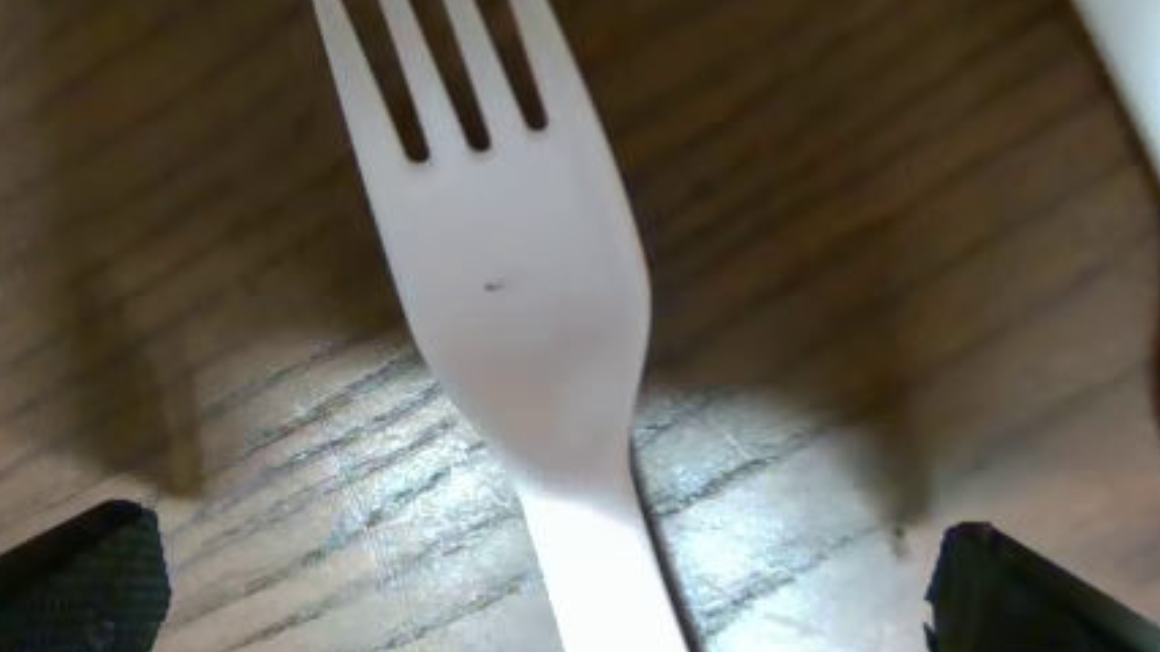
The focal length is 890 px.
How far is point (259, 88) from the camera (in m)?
0.090
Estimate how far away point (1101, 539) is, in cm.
10.2
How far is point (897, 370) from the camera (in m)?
0.097
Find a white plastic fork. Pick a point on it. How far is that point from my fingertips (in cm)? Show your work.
Where the fingertips would meet: pixel (539, 583), depth ≈ 9.5 cm
White plastic fork: pixel (509, 237), depth ≈ 9.2 cm
Ahead = object depth - fingertip depth = 9.2 - 9.5 = -0.3 cm
Right of the fingertips ≈ -0.3 cm
Down from the fingertips ≈ -3.7 cm
Straight-line distance = √(ahead² + right² + down²) = √((-0.3)² + (-0.3)² + (-3.7)²) = 3.7 cm
